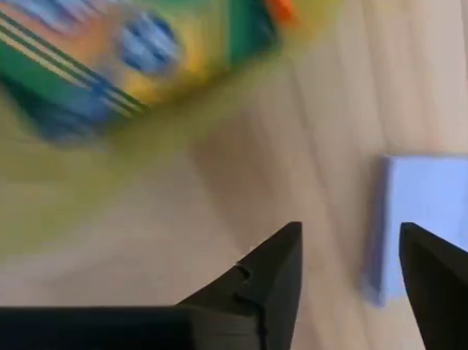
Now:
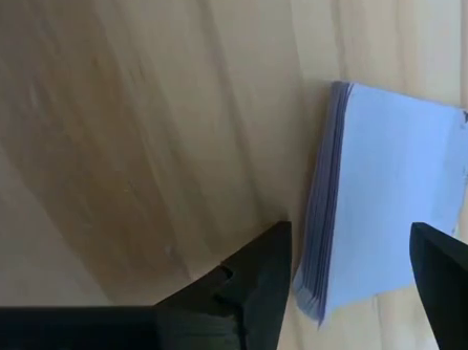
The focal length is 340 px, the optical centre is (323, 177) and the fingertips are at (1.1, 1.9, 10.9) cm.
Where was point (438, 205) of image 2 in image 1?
[462, 229]
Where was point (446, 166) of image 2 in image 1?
[466, 201]
